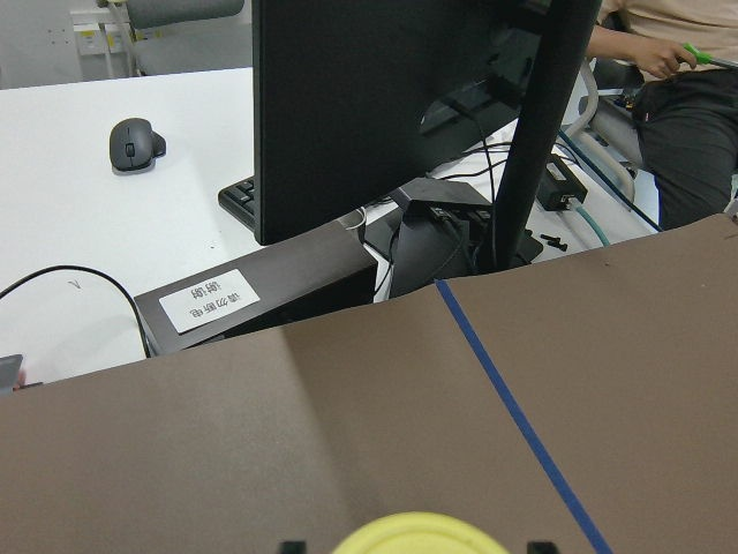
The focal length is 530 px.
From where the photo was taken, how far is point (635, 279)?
515 mm

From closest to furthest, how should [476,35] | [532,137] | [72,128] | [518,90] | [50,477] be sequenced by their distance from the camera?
[50,477], [476,35], [532,137], [518,90], [72,128]

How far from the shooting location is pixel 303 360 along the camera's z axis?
417 mm

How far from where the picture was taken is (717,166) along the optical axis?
1.34 metres

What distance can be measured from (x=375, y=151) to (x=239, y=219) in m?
0.28

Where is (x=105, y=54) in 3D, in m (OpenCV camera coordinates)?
(-0.980, -0.815, 1.968)

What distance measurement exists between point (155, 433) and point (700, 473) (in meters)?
0.39

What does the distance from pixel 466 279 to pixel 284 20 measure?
26.9 cm

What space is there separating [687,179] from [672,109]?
234 mm

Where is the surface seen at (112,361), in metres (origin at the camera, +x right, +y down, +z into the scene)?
(-0.252, 0.085, 0.521)

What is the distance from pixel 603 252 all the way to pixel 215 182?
501 millimetres

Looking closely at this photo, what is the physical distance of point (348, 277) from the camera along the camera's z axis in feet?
1.76

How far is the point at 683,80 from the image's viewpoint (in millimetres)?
1465

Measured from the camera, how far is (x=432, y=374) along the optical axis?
419mm

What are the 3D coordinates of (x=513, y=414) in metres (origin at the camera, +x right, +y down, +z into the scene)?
(0.108, 0.105, 0.400)

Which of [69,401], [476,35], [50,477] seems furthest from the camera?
[476,35]

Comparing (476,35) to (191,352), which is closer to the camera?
(191,352)

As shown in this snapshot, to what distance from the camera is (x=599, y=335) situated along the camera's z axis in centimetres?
46.1

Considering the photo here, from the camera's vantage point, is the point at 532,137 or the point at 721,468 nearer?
the point at 721,468

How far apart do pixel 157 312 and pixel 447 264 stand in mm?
305

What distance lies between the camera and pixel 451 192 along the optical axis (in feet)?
2.25

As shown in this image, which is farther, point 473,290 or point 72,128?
point 72,128

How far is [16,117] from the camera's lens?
0.80 m
